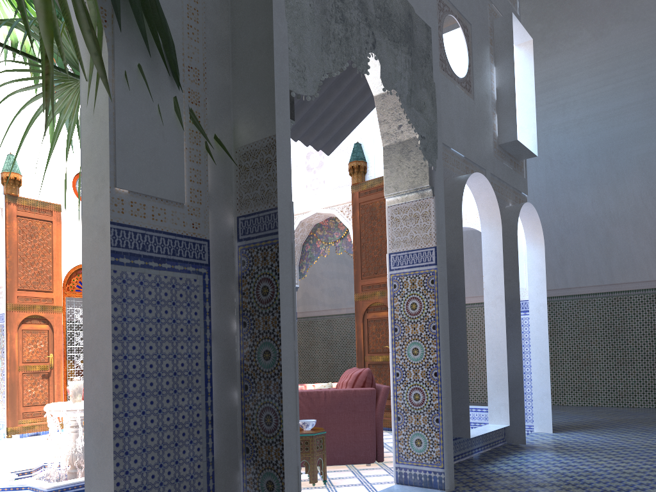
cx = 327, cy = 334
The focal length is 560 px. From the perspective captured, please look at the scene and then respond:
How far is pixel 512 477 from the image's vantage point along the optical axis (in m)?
3.02

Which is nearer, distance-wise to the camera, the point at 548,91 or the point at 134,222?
the point at 134,222

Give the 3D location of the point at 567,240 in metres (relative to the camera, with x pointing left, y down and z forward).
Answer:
(-2.89, -1.13, 6.77)

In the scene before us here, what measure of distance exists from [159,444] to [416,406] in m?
1.44

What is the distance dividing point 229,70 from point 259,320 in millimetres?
962

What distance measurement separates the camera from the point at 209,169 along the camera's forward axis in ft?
6.62

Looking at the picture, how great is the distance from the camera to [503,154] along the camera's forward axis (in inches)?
172

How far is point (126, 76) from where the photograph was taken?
1.74m

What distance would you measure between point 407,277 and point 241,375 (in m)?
1.17

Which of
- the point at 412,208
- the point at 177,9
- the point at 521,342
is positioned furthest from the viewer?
the point at 521,342

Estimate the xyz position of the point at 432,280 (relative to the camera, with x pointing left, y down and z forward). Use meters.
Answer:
(-0.52, -0.27, 2.79)

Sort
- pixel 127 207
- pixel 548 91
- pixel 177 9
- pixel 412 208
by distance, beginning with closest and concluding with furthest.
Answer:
1. pixel 127 207
2. pixel 177 9
3. pixel 412 208
4. pixel 548 91

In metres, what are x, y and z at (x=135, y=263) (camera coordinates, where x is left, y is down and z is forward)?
(0.60, -0.22, 1.75)

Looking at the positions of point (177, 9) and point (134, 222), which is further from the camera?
point (177, 9)

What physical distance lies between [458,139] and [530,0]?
478 centimetres

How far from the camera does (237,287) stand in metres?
2.09

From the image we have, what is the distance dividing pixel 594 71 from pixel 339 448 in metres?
5.67

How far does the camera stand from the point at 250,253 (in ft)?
6.73

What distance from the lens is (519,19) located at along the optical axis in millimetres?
4821

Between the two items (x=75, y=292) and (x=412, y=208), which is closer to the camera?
(x=412, y=208)

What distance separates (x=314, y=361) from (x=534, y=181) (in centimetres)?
423

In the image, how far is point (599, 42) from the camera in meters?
6.57

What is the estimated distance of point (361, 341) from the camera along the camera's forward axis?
18.8 ft
